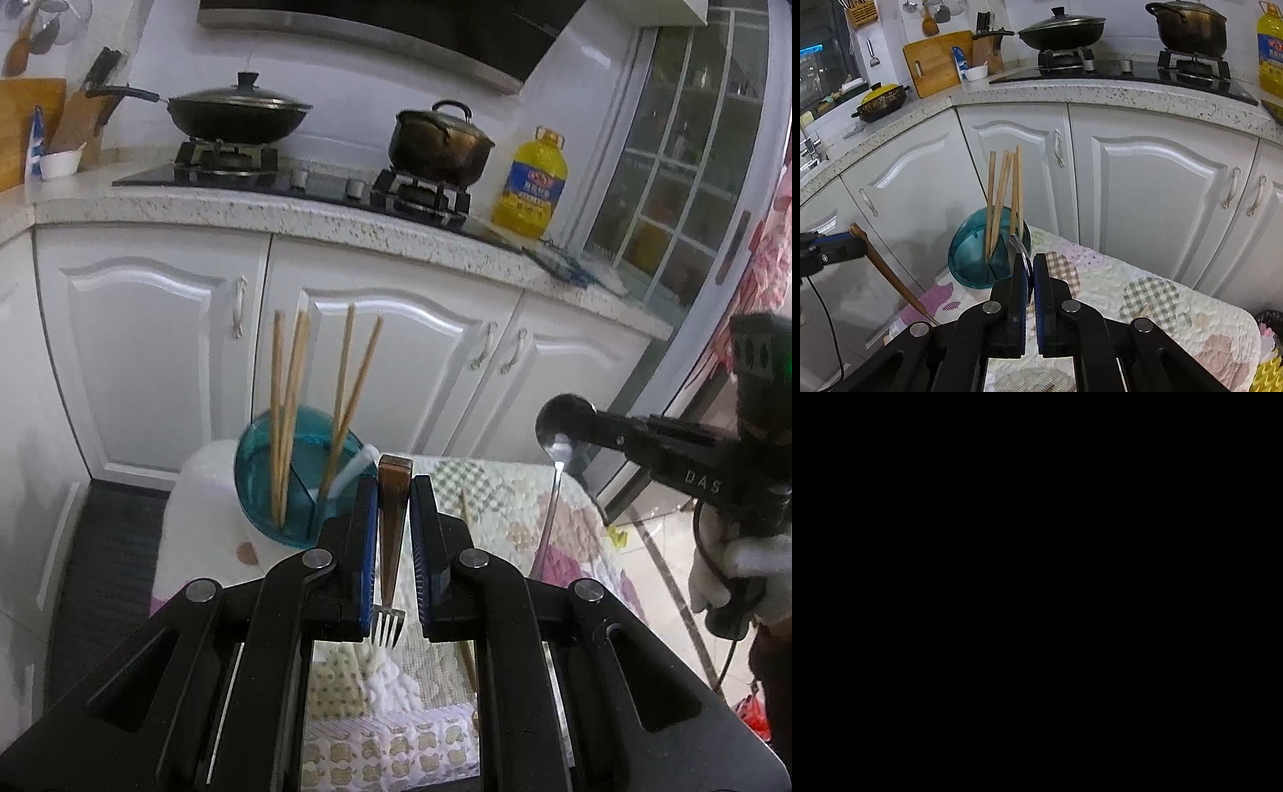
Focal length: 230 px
Guess how far the patchwork quilted cloth at (1165, 307) is from the lens. (Unit: mm) Number only.
Answer: 297
Distance of the spot at (1216, 192) from the lens (mm)? Number only.
Answer: 410
The spot at (1216, 192) from the patchwork quilted cloth at (1165, 307), distance (mm)? Number only.
Answer: 290
I need to know: is the spot at (985, 135) over 500 mm from the camera? Reply YES or NO.
Answer: YES.
i need the depth for the spot at (957, 38)
(Unit: mm) Number only.
Answer: 899
How far away from the viewer does the spot at (891, 295) sit (mm)? Number only.
Answer: 690
Which sits further from the lens, the spot at (1075, 211) or the spot at (1019, 274)?
Answer: spot at (1075, 211)
Distance from camera to the spot at (1074, 10): does it exceed 1600 mm? Reply YES or NO.
Answer: NO.
